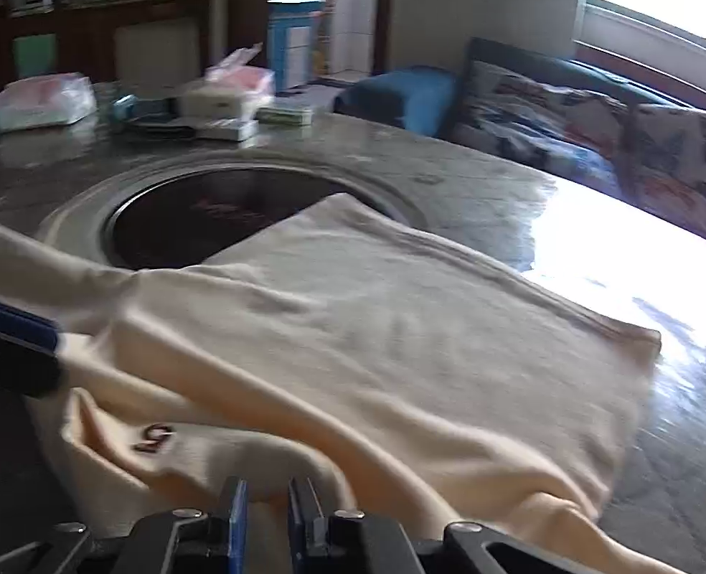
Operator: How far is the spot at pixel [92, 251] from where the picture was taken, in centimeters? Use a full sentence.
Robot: The spot at pixel [92, 251] has a depth from the camera of 37.0 cm.
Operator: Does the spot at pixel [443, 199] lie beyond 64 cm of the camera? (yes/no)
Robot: no
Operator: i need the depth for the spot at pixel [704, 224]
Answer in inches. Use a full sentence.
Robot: The z-distance from the camera to the spot at pixel [704, 224] is 63.9 in.
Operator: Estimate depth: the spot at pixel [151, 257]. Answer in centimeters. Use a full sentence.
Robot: From where the picture was taken, the spot at pixel [151, 257] is about 37.1 cm away.
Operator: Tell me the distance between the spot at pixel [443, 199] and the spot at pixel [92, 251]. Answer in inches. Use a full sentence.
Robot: The direct distance between the spot at pixel [443, 199] and the spot at pixel [92, 251] works out to 12.6 in.
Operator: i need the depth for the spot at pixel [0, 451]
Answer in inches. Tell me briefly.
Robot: The depth of the spot at pixel [0, 451] is 7.9 in.
